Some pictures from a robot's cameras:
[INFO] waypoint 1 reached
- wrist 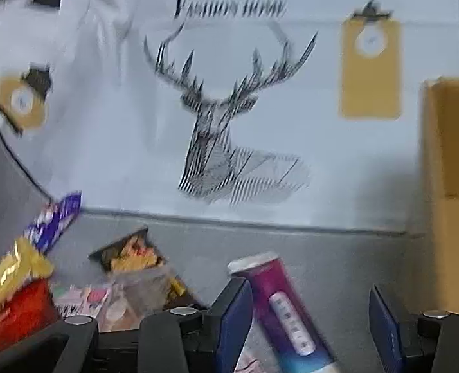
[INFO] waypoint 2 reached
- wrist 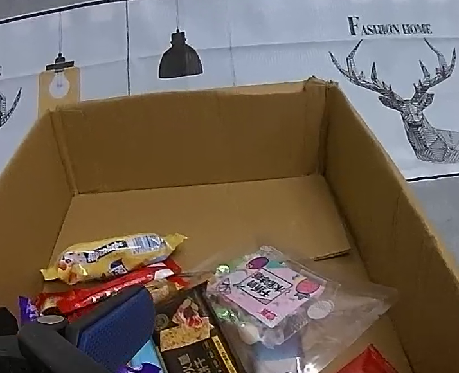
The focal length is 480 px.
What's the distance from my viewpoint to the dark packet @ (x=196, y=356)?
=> 0.291 m
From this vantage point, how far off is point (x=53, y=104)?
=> 0.611 m
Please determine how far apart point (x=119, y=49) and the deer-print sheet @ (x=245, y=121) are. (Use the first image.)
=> 0.185 m
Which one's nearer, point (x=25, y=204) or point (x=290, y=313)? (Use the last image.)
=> point (x=290, y=313)
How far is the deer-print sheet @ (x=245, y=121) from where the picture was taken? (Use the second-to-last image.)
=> 0.486 m
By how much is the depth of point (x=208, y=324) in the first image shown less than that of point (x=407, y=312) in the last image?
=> 0.186 m
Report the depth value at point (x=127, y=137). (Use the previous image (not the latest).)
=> 0.513 m
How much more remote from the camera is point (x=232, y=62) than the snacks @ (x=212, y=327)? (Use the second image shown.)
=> 0.318 m
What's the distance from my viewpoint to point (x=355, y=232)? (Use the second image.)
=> 0.398 m
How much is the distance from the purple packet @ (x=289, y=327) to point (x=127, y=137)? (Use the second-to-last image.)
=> 0.284 m
